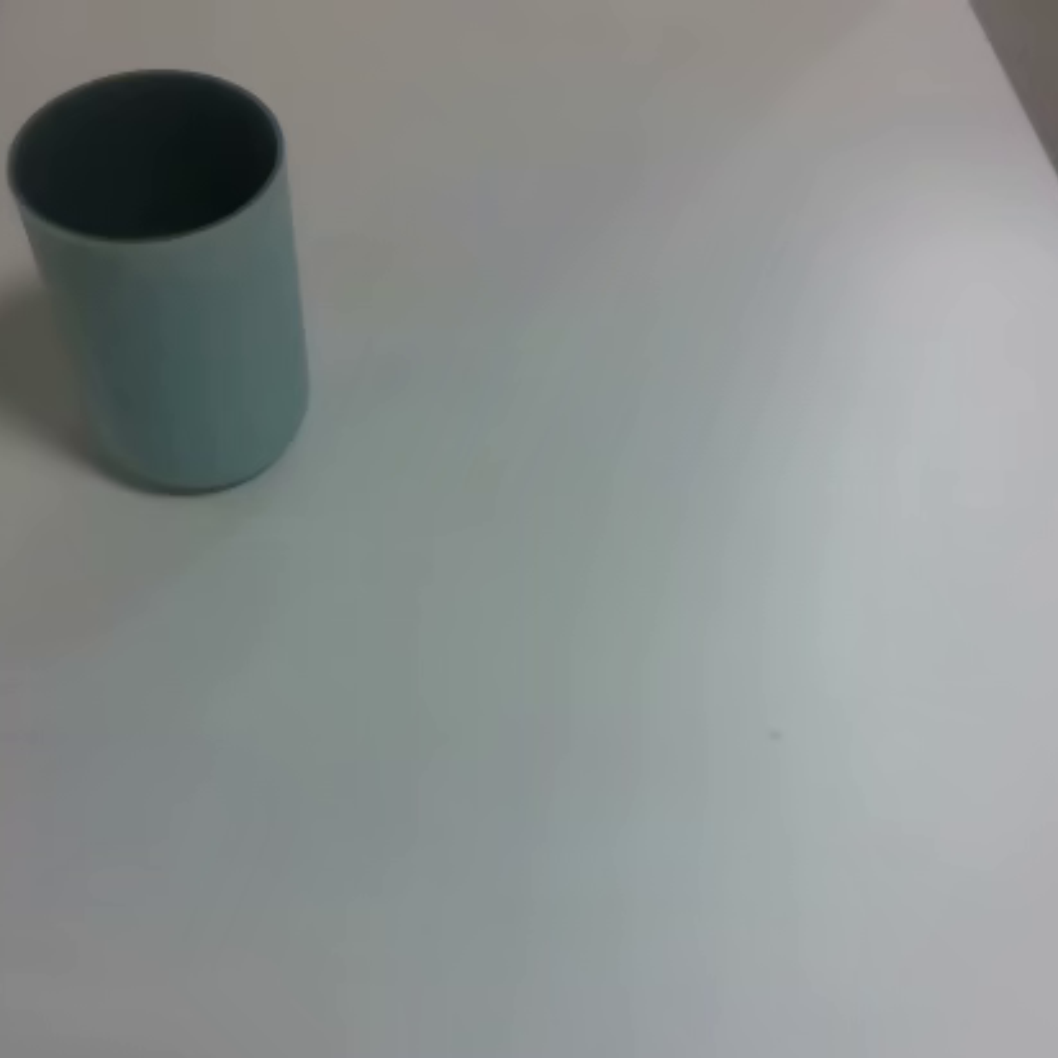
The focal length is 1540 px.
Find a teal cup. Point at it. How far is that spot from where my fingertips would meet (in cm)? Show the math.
Where the fingertips would meet: pixel (552, 1022), depth ≈ 12.0 cm
Teal cup: pixel (165, 276), depth ≈ 37.7 cm
Ahead = object depth − fingertip depth = 37.7 − 12.0 = 25.7 cm
Right of the fingertips ≈ -8.4 cm
Down from the fingertips ≈ -11.6 cm
Total distance = √(ahead² + right² + down²) = √(25.7² + (-8.4)² + (-11.6)²) = 29.4 cm
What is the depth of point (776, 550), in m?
0.440
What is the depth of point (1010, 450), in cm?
46.5
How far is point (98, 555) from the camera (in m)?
0.438
